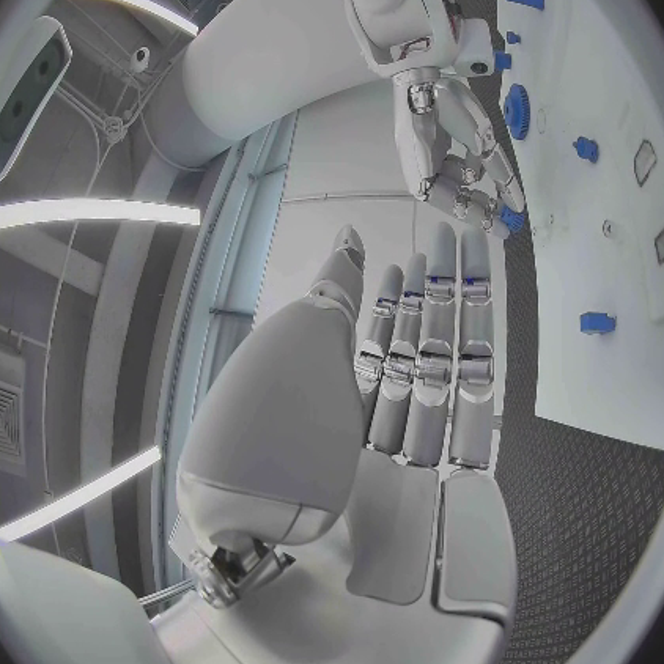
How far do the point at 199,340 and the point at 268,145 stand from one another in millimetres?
1808

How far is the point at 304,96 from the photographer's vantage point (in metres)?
1.167

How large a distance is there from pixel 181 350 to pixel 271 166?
1676 mm

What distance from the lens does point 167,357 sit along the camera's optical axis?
1.491 metres

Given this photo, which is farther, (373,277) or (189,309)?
(189,309)

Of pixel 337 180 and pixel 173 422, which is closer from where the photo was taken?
pixel 337 180

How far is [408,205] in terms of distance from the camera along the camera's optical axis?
102.5 centimetres

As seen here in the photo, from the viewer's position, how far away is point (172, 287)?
159.5 cm

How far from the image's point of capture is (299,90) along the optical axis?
1116 millimetres

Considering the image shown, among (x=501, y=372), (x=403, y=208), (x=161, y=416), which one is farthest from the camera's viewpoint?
(x=161, y=416)

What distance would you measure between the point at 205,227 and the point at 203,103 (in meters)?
0.872

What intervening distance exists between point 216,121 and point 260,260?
3.459ft

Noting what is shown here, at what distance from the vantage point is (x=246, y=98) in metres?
1.129

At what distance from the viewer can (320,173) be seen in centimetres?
125.5

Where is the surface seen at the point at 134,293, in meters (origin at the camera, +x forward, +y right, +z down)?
(1.487, -1.852, -0.277)

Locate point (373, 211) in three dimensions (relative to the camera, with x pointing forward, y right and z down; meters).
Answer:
(1.094, 0.231, -0.528)

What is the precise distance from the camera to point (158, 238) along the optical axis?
62.75 inches

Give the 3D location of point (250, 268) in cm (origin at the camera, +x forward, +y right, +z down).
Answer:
(179.6, -72.3, -45.4)

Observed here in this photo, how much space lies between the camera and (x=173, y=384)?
5.142ft

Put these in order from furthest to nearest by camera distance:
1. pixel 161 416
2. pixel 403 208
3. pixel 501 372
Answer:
pixel 161 416
pixel 403 208
pixel 501 372

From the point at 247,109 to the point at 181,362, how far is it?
5.840ft

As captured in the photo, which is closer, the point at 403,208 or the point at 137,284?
the point at 403,208

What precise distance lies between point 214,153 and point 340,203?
1.466 meters
